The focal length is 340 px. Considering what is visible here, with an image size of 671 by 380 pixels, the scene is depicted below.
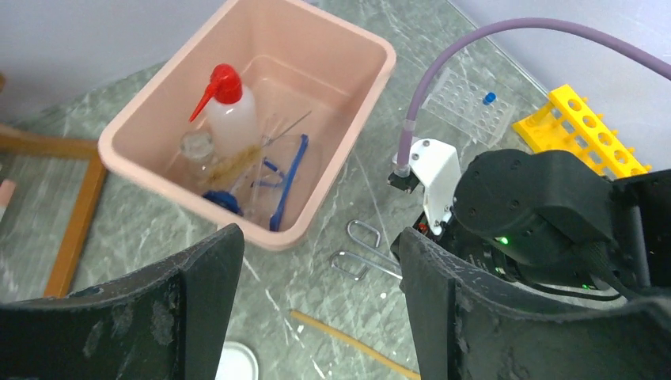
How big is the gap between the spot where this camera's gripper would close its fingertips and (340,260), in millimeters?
310

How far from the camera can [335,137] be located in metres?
0.51

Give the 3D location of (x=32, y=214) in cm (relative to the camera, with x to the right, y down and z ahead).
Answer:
(-37.0, 2.7, 41.4)

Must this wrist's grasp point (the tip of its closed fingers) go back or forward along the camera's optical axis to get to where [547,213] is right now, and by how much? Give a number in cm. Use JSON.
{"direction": "forward", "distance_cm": 3.3}

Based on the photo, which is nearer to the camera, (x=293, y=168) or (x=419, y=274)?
(x=419, y=274)

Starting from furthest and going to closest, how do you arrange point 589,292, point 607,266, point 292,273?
point 292,273 > point 589,292 > point 607,266

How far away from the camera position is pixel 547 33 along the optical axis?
625 mm

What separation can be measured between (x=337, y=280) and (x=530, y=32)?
0.59 metres

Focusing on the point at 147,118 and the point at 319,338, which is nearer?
the point at 147,118

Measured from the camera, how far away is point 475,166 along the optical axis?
0.737 ft

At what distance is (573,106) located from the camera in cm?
50.9

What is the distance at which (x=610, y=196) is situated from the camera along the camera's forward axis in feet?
0.65

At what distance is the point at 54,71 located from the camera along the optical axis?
446mm

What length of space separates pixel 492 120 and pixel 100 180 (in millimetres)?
583

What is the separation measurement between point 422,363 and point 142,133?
350 mm

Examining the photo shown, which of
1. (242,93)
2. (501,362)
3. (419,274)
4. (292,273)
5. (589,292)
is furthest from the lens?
(292,273)

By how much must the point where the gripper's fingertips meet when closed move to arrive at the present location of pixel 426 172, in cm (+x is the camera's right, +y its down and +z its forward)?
(8.2, -3.4, 13.2)

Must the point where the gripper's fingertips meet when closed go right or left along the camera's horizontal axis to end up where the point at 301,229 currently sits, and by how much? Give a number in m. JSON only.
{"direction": "left", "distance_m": 0.024}

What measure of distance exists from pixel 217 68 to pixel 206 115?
0.284ft

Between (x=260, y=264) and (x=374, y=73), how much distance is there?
284 mm

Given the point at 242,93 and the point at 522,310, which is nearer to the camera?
the point at 522,310

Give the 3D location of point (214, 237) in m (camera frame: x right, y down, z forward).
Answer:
(-0.043, 0.016, 0.122)

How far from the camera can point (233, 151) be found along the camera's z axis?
17.60 inches

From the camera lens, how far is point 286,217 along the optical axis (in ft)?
1.48

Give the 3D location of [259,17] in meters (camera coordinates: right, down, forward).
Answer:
(-0.099, -0.232, 0.450)

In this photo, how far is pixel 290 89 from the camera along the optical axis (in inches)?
21.07

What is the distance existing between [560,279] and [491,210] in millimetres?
81
